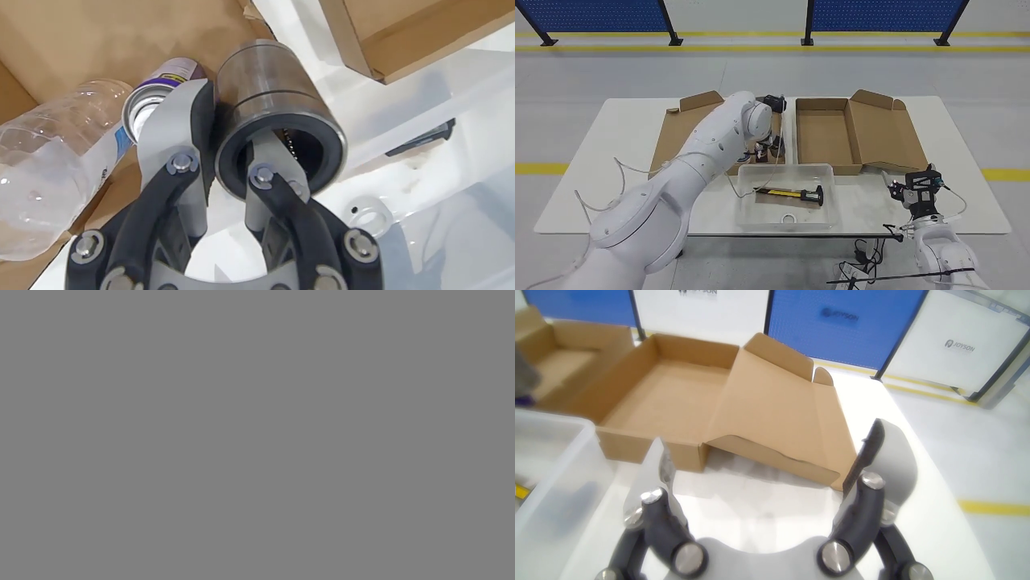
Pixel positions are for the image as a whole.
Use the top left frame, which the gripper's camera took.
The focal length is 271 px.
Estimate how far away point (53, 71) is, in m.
0.233
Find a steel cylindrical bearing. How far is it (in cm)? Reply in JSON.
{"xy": [275, 105], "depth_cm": 11.0}
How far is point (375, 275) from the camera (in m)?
0.068
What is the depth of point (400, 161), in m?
0.276
